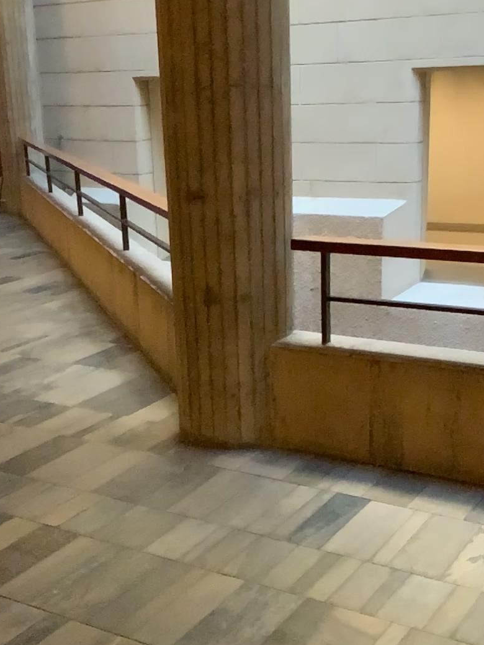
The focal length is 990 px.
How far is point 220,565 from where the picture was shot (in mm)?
3307

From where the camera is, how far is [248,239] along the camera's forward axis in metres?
4.08

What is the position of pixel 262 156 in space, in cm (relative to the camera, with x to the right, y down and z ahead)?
(8, -67, 405)

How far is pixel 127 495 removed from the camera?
12.7 ft

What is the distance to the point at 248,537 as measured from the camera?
350cm

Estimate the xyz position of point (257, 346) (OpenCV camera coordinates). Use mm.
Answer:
(67, 105, 4212)

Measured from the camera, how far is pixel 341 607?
302 cm

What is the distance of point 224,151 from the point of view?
13.1 ft

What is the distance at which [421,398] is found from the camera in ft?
13.0

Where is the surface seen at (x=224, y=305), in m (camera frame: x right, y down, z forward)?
(-0.07, -0.07, 4.15)

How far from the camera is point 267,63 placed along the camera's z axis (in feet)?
13.1

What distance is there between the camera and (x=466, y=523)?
3560mm
